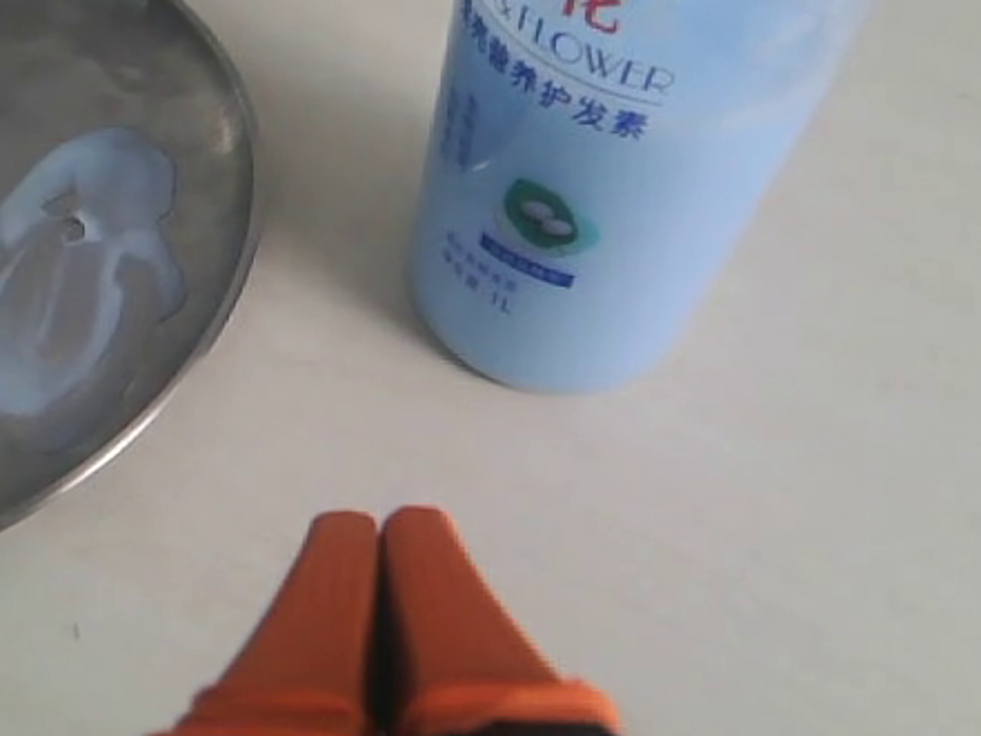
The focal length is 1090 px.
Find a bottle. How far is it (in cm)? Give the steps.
Location: (637, 136)
Edge pixels: (448, 38), (810, 114)
Apparent size = sqrt((810 - 448)**2 + (114 - 38)**2) = 370 px
Physical size ~ 8.3 cm
Depth = focal length * physical size / apparent size = 1090 * 8.3 / 370 = 24.5 cm
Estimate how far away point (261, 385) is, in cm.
32.5
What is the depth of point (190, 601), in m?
0.287
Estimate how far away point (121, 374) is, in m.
0.320
